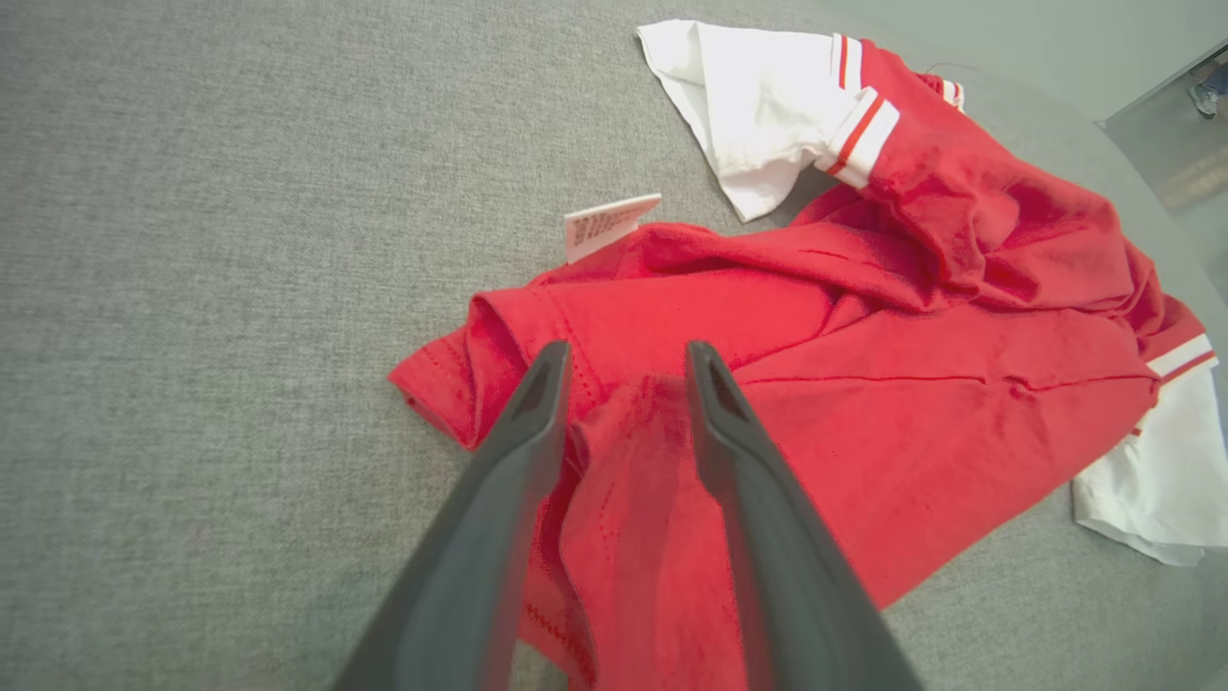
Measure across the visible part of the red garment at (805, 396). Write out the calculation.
Physical size ~ 13.7 cm
Endpoints: (695, 227), (924, 577)
Size in pixels = sqrt((924 - 695)**2 + (577 - 227)**2) = 418 px
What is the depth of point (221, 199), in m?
0.132
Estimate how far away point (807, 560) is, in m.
0.062
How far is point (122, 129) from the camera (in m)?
0.131
